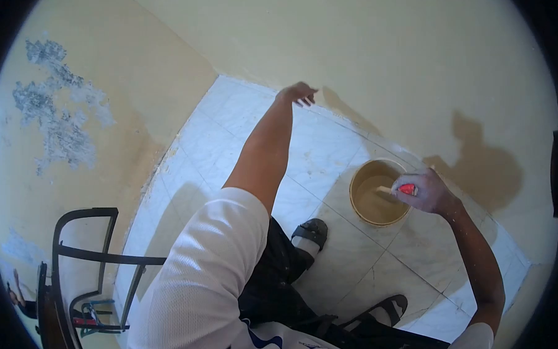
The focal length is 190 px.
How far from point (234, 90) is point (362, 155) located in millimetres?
918

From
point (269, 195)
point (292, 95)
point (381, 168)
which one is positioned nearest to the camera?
point (269, 195)

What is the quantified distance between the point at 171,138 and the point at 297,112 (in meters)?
1.046

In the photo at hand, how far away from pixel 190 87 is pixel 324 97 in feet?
3.646

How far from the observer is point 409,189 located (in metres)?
0.293

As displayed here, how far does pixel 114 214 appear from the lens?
2.420ft

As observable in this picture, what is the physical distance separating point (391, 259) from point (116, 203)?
1934 millimetres

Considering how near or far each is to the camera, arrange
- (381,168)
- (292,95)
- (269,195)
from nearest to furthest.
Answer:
(269,195) → (292,95) → (381,168)

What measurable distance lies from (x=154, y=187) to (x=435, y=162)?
5.814ft

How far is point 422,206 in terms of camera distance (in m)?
0.281

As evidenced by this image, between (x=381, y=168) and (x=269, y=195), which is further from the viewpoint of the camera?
(x=381, y=168)

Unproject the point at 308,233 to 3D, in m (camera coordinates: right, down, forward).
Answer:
(0.102, 0.205, 0.640)

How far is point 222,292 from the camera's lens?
5.31 inches

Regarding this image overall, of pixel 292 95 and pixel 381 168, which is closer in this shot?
pixel 292 95

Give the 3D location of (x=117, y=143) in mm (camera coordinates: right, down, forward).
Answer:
(-1208, -234, 1028)

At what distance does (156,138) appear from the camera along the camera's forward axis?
1272 mm

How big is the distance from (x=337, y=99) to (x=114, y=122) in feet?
4.639

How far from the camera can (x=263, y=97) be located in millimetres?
962

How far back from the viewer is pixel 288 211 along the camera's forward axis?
73.4 cm

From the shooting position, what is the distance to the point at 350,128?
72.7 centimetres

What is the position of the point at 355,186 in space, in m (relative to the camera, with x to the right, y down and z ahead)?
(0.260, 0.042, 0.610)

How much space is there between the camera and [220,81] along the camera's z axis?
1276 millimetres
